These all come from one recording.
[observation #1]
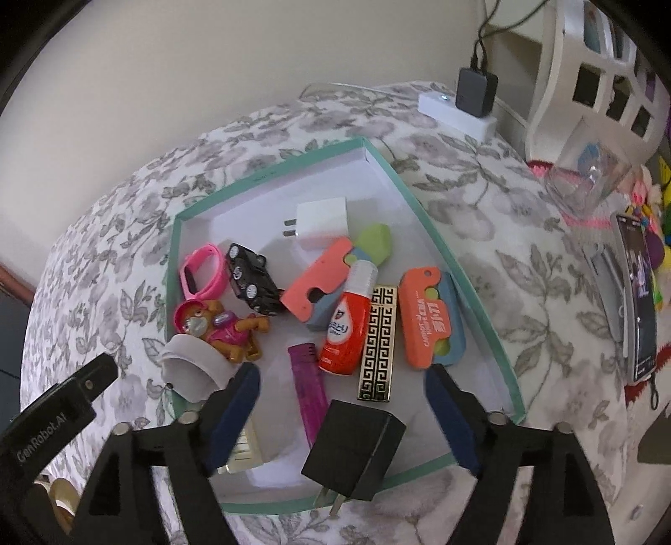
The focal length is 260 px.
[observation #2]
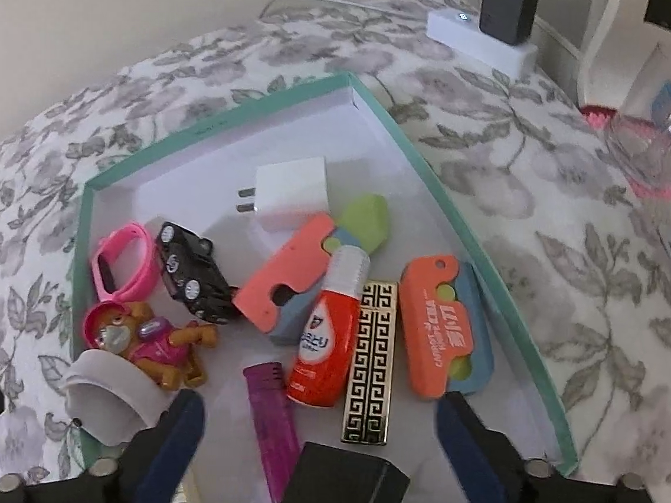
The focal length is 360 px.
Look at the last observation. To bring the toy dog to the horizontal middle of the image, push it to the right.
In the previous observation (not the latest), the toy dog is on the left.
